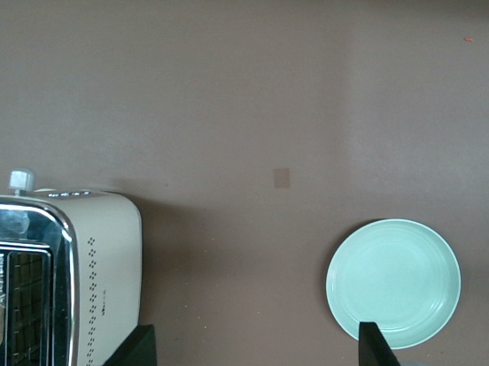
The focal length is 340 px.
how far left or right do the fingers have to go to be in line with the mint-green plate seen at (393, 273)
Give it in centimetres. A rough figure will do. Say it as you would aloud.
Right: eighteen centimetres.

distance from fingertips to the toaster? Give it in centimetres. A rough figure will do. Say it as you would aloud.
Twenty-eight centimetres.

Tell me the distance from the viewpoint to the mint-green plate. Give it in centimetres. A rough figure will do. Say it as you would aloud.
Fifty-two centimetres.

